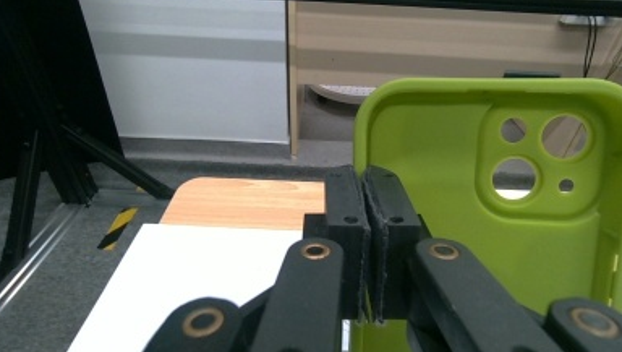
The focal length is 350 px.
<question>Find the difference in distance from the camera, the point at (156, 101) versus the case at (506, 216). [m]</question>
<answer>1.24m.</answer>
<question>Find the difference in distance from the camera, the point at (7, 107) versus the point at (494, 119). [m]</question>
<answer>0.93m.</answer>
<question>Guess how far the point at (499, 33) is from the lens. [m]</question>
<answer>1.19m.</answer>
